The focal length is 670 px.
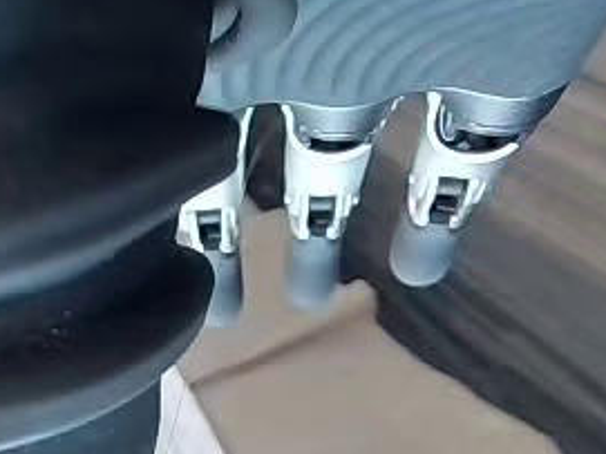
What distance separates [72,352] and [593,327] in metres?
0.840

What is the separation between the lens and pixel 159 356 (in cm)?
6.2

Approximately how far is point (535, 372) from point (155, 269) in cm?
90.2

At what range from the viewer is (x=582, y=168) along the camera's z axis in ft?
2.587

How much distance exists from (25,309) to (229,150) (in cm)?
2.5

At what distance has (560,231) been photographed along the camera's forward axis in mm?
825

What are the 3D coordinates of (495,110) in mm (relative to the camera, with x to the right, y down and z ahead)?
(31, -18, 119)

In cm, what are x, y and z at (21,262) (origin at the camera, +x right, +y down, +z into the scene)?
(-2.2, 0.3, 5.1)

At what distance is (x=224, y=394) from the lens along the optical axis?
74.1cm

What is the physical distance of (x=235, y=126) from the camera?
0.227ft

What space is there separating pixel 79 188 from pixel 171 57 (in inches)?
0.58

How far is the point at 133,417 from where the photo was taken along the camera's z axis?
0.067 metres

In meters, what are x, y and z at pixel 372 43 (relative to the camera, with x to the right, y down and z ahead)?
(0.008, -0.023, 0.092)

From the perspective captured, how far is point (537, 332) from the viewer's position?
2.884 feet

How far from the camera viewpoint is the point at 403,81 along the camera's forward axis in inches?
4.06

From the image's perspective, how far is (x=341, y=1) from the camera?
8.4 centimetres
